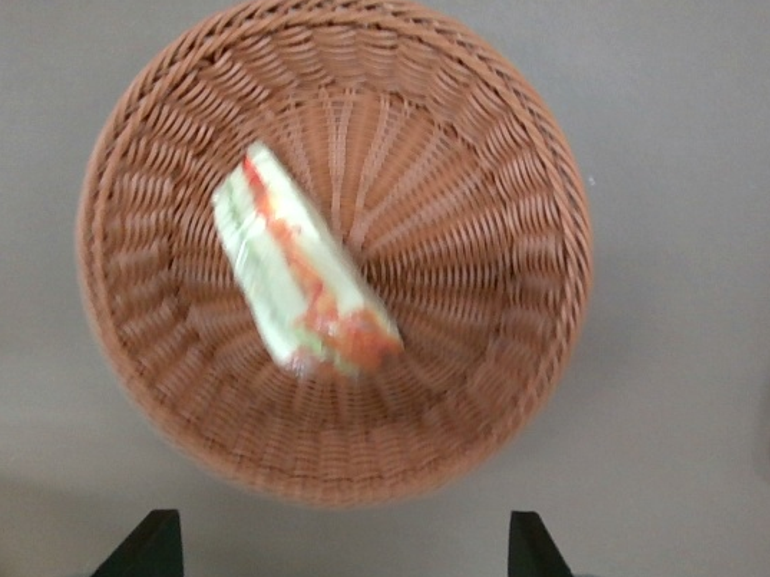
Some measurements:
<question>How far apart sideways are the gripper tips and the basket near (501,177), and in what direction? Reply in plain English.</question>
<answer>Estimate: 3.1 inches right.</answer>
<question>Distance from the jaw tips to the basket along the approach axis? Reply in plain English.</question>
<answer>7.6 inches in the pointing direction.</answer>
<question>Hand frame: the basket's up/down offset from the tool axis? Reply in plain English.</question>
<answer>Offset is 4.7 inches up.</answer>
